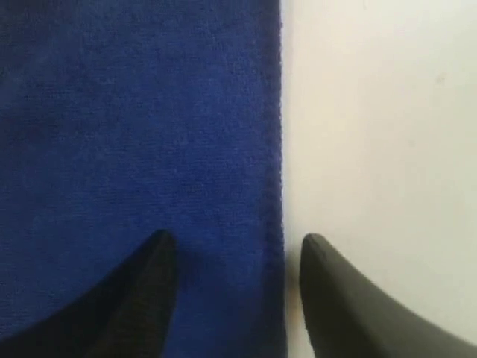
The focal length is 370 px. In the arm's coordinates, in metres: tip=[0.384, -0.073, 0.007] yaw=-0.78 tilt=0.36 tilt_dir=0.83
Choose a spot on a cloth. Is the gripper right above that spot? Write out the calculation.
Cloth: at (133, 134)
Spot straight below the gripper: (236, 259)
Offset right in the image ≈ -0.035 m
Offset up in the image ≈ 0.041 m
Image right, in the arm's axes = (cos(yaw), sin(yaw)) = (cos(-0.78), sin(-0.78)) = (0.711, -0.703)
Image up, in the arm's axes = (-sin(yaw), cos(yaw)) = (0.703, 0.711)
Move = offset right · image right + offset up · image up = -0.035 · (0.711, -0.703) + 0.041 · (0.703, 0.711) = (0.004, 0.054) m
Goal = tip + move = (0.384, -0.073) + (0.004, 0.054) = (0.388, -0.019) m
Distance to move = √(0.004² + 0.054²) = 0.054 m
Lined up (within 0.02 m)? 0.054 ≥ 0.02, so no
